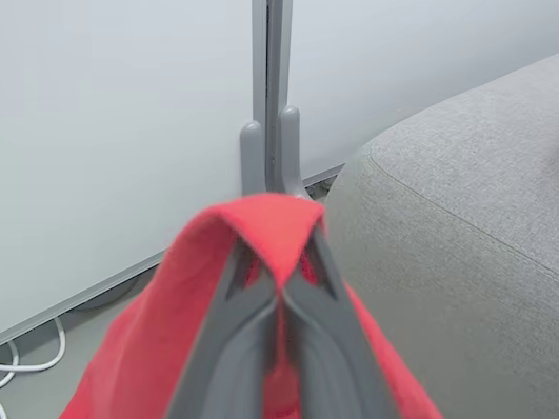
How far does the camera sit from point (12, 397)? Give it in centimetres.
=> 68 cm.
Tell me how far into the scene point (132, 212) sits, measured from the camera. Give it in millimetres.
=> 706 mm.
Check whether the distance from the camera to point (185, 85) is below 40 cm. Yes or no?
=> No.
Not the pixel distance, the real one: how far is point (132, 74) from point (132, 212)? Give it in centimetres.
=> 19 cm.
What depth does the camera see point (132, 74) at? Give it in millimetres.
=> 605 mm.
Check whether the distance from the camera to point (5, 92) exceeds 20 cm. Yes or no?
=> Yes.
